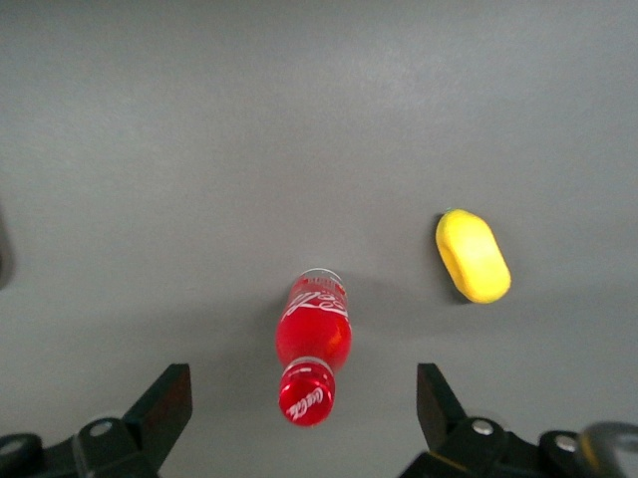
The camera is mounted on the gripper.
1. How far from the camera would you say the surface at (42, 55) is?
Maybe 0.337 metres.
2. The bottle at pixel (312, 339) or the surface at (100, 231), farther from camera?
It would be the surface at (100, 231).
3. From where this photo was taken, how far away is the surface at (600, 410)?
About 0.384 metres.
4. Tell me which of the surface at (39, 401) and the surface at (303, 380) is more distant from the lens.
the surface at (39, 401)
5. Depth of the surface at (541, 302) from the viewer?
The surface at (541, 302) sits about 0.369 metres away.
6. How far does the camera sit from the surface at (518, 458)?
It's about 0.090 metres away.
